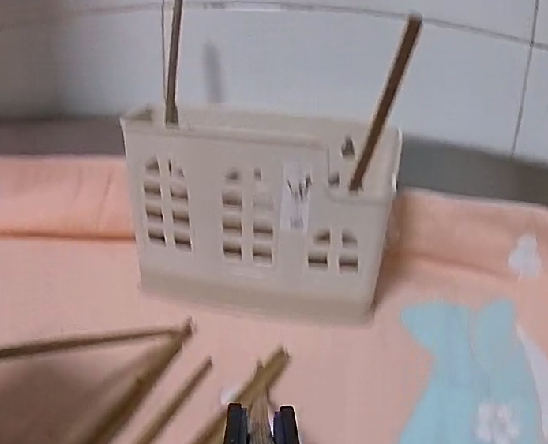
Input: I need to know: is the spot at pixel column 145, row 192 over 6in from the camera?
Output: Yes
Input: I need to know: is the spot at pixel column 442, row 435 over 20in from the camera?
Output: No
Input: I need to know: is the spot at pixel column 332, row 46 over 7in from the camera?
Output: Yes
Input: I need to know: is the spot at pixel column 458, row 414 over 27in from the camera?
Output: No
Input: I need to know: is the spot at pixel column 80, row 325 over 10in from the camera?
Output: Yes
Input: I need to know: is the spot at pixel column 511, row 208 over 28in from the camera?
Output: No
